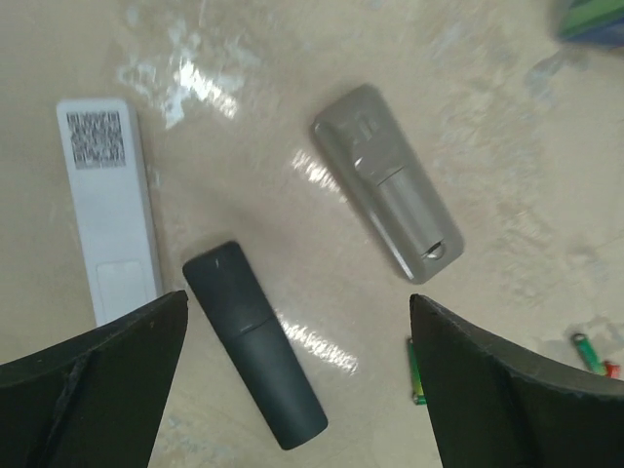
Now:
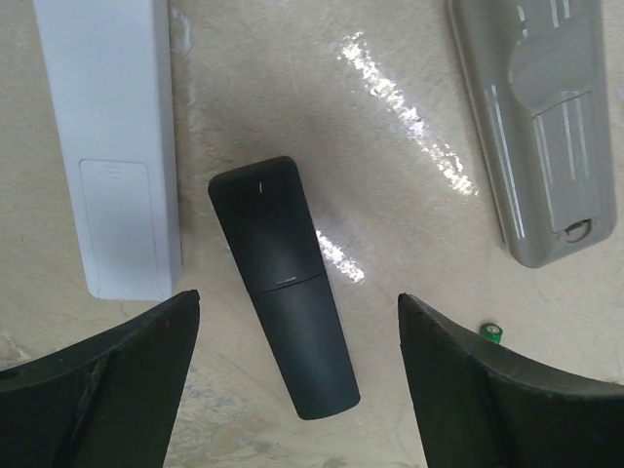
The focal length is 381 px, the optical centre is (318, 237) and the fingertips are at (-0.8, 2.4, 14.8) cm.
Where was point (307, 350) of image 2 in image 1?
[275, 383]
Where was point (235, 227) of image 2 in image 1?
[204, 292]
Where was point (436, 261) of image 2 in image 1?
[355, 295]
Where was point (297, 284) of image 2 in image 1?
[256, 328]
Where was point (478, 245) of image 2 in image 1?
[380, 276]
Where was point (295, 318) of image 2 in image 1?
[260, 356]
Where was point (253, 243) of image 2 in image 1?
[218, 302]
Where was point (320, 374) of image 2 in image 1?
[290, 403]
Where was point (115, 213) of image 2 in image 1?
[121, 298]
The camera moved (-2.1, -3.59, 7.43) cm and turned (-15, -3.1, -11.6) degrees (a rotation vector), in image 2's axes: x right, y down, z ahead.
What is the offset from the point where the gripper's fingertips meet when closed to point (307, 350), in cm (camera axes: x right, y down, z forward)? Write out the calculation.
In image 1: (275, 383)
Lens distortion: small
With the camera's turn undone = (275, 383) rotated by (15, 3.1, 11.6) degrees = (281, 268)
Shift in y = 268 − 350 = -82 px
Pixels from centre = 268 − 237 = 31 px
Depth = (focal length × move down − pixels from centre × move ahead) / shift = (381 × (-3.59) − 31 × 7.43) / (-82) = (-1367.79 − 230.33) / (-82) = -1598.12 / (-82) = 19.5 cm
Right of the camera = (x − centre x) × depth / focal length = (307 − 318) × 19.5 / 381 = -0.6 cm
Down from the camera = (y − centre y) × depth / focal length = (350 − 237) × 19.5 / 381 = 5.8 cm
Offset = (right, down, depth) − fingertips = (-0.6, 5.8, 19.5) − (-0.8, 2.4, 14.8) = (0.2, 3.4, 4.7) cm
Between the fingers? no
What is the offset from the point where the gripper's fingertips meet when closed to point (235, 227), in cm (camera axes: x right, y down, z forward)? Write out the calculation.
In image 1: (204, 292)
Lens distortion: small
With the camera's turn undone = (204, 292) rotated by (15, 3.1, 11.6) degrees = (227, 170)
Shift in y = 170 − 227 = -57 px
Pixels from centre = 170 − 237 = -67 px
Depth = (focal length × move down − pixels from centre × move ahead) / shift = (381 × (-3.59) − (-67) × 7.43) / (-57) = (-1367.79 − (-497.81)) / (-57) = -869.98 / (-57) = 15.3 cm
Right of the camera = (x − centre x) × depth / focal length = (235 − 318) × 15.3 / 381 = -3.3 cm
Down from the camera = (y − centre y) × depth / focal length = (227 − 237) × 15.3 / 381 = -0.4 cm
Offset = (right, down, depth) − fingertips = (-3.3, -0.4, 15.3) − (-0.8, 2.4, 14.8) = (-2.5, -2.8, 0.5) cm
Between the fingers? no
